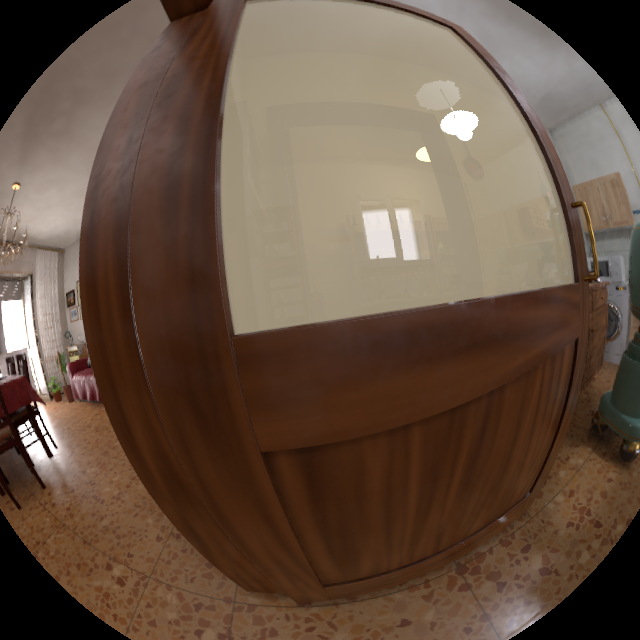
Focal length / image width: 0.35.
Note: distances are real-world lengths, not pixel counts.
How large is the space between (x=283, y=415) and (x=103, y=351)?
30.9cm

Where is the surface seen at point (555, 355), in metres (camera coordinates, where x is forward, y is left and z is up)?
(0.291, -0.518, -0.078)

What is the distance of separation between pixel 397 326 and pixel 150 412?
0.363m

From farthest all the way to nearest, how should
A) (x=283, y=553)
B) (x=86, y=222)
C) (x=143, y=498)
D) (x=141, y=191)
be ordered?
(x=143, y=498) → (x=283, y=553) → (x=86, y=222) → (x=141, y=191)

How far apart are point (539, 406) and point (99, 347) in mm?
858

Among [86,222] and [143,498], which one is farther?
[143,498]

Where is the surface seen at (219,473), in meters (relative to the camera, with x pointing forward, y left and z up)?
(0.221, 0.130, -0.198)

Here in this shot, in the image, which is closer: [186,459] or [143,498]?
[186,459]

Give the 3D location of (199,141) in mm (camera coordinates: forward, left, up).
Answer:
(181, 145, 215)

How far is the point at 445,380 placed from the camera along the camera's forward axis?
0.240 m

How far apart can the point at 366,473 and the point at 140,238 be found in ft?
1.352

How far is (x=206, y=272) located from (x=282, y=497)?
1.013 ft

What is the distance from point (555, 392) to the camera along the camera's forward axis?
0.307 metres

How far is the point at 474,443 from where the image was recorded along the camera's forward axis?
27.6 centimetres

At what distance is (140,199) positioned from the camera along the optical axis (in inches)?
7.07

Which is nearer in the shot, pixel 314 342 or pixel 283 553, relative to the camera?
pixel 314 342

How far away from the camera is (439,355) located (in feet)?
0.773

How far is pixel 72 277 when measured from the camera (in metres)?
2.451

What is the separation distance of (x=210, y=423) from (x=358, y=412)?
16.8 centimetres

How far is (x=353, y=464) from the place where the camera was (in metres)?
0.250

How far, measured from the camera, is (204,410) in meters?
0.212

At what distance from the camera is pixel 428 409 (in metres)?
0.241

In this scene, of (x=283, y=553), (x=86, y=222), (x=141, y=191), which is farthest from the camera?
(x=283, y=553)
